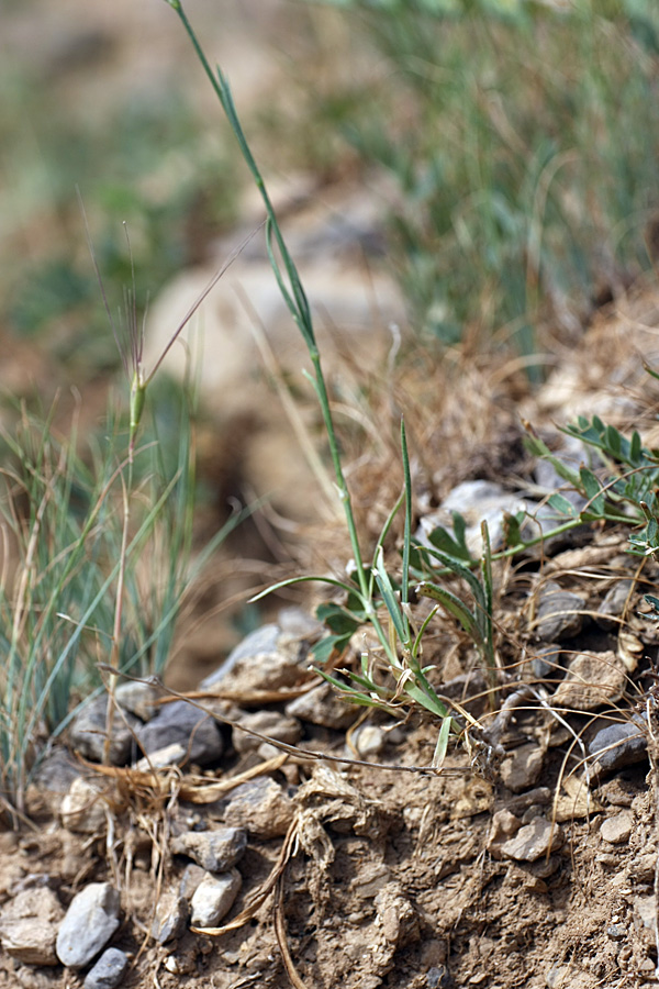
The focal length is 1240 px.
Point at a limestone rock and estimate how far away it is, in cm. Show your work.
Pixel: (182, 733)
Edges: (142, 725), (222, 742)
Size in pixels = √((222 − 142)² + (742 − 725)²) = 82 px
Actual size ≈ 3.1 cm
Depth = focal length × actual size / size in pixels = 1240 × 3.1 / 82 = 46.9 cm
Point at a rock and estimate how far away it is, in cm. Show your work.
Pixel: (476, 513)
Edges: (419, 526), (533, 502)
Size in pixels = √((533 − 419)² + (526 − 502)²) = 116 px
Actual size ≈ 4.7 cm
Depth = focal length × actual size / size in pixels = 1240 × 4.7 / 116 = 50.2 cm
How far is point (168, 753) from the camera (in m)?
0.453
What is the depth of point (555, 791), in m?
0.406
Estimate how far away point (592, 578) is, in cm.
45.4
